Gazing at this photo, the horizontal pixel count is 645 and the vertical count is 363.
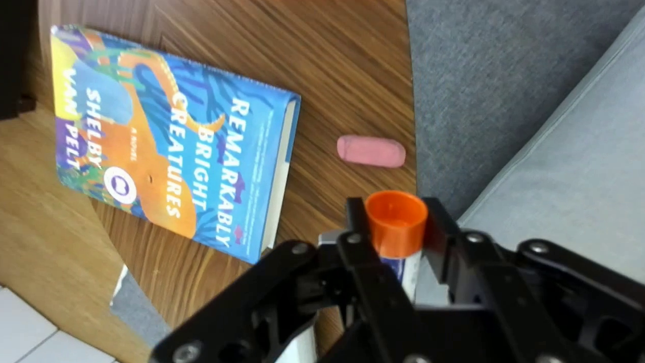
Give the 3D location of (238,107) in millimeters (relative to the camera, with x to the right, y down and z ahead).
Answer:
(-67, -59, 298)

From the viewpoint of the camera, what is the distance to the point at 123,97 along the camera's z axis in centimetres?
32.9

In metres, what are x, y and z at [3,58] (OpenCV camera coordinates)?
(-1.120, -0.433, 1.329)

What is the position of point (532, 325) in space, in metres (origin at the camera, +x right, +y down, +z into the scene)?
(0.044, 0.030, 0.079)

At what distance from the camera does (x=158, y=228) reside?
16.79 inches

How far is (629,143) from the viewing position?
519mm

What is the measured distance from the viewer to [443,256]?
0.455 feet

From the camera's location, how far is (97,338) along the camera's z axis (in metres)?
1.927

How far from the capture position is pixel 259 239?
33.7cm

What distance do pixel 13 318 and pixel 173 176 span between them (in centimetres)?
220.1

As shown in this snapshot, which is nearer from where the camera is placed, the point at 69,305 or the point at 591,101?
the point at 591,101

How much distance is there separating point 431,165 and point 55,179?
161.9cm

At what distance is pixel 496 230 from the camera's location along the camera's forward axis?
62.7cm

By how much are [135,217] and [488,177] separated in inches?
25.08

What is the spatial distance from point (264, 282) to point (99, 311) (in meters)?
2.141

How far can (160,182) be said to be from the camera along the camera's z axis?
1.144 ft

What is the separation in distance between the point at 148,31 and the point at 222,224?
18.5cm

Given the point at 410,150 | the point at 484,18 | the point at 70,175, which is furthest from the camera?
the point at 484,18

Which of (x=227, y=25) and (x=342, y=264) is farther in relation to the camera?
(x=227, y=25)

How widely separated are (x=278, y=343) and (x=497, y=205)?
0.608m

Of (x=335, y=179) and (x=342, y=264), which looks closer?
(x=342, y=264)

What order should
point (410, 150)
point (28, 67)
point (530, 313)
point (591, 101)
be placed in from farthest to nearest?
point (28, 67) → point (591, 101) → point (410, 150) → point (530, 313)

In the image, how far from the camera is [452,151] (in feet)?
2.493
